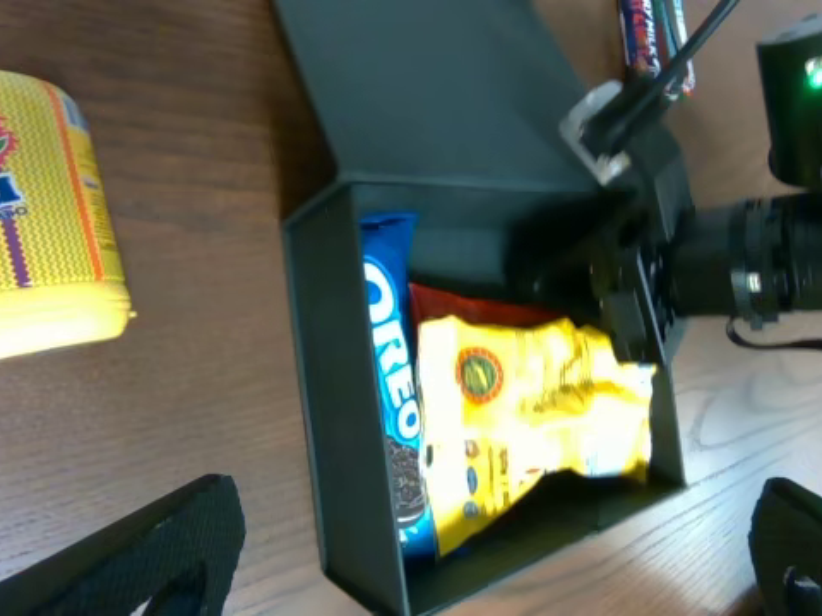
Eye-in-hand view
If the yellow packet at pixel (531, 399) is struck on the side facing away from the blue Oreo pack, which way does it get knocked from the camera's view, left or right?
left
If the gripper were lined up over the yellow packet at pixel (531, 399) but meant to reach the blue Oreo pack, which way should it shift in the image, right or left?
left
